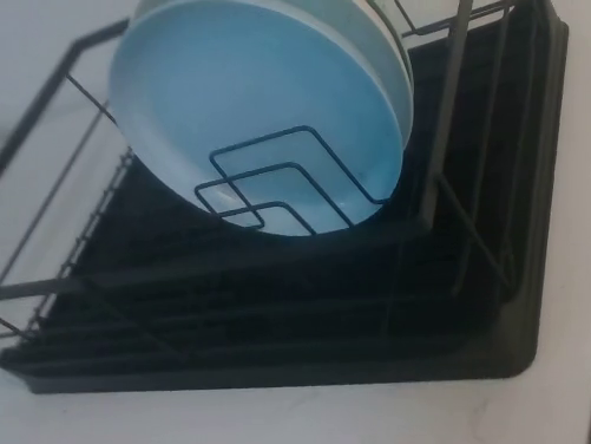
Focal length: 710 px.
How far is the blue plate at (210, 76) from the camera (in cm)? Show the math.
True size ≈ 18.3 cm
Opposite edges: (119, 46), (397, 179)
Apparent size = sqrt((397 - 119)^2 + (179 - 46)^2) = 308 px
Distance = focal length * true size / apparent size = 710 * 18.3 / 308 = 42.2 cm
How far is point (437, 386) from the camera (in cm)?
40.7
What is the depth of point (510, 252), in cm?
38.9
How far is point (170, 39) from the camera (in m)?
0.418
